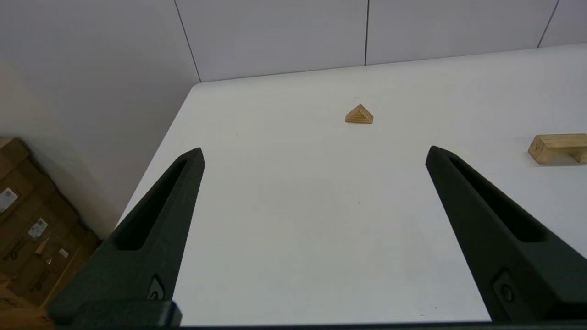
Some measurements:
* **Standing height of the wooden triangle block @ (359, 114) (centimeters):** 1.9
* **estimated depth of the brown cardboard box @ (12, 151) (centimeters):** 86.6
